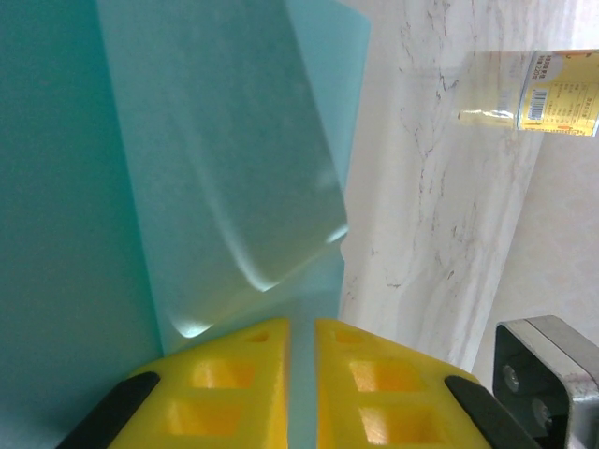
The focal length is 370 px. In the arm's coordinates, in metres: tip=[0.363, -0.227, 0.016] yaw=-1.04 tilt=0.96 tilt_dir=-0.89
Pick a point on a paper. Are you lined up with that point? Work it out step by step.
Paper: pixel (187, 168)
Where the gripper would land if it went straight down: (276, 324)
Error right in the picture ~ -0.022 m
Error up in the picture ~ 0.048 m
Picture right, in the arm's axes = (cos(yaw), sin(yaw)) = (cos(-1.04), sin(-1.04)) = (0.506, -0.862)
Picture up, in the arm's axes = (-sin(yaw), cos(yaw)) = (0.862, 0.506)
Move = error right * picture right + error up * picture up = -0.022 * (0.506, -0.862) + 0.048 * (0.862, 0.506) = (0.030, 0.043) m
Goal = tip + move = (0.363, -0.227) + (0.030, 0.043) = (0.393, -0.184) m
Distance to move = sqrt(0.030**2 + 0.043**2) = 0.052 m
Lined up (within 0.02 m)? 0.052 >= 0.02, so no
